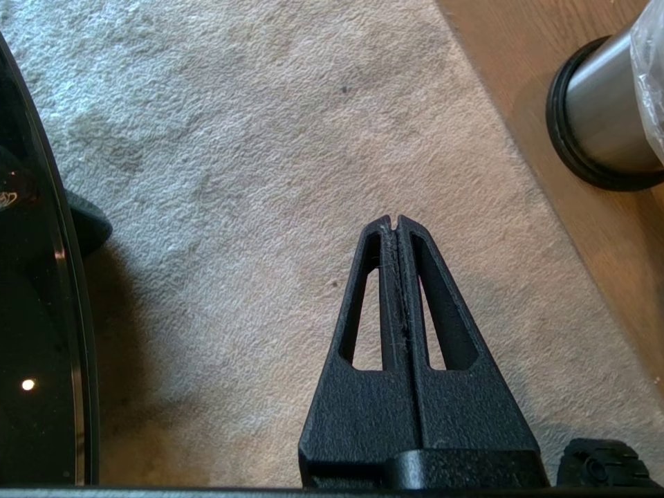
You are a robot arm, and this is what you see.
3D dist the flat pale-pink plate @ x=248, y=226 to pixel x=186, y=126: Not in view.
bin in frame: 1.
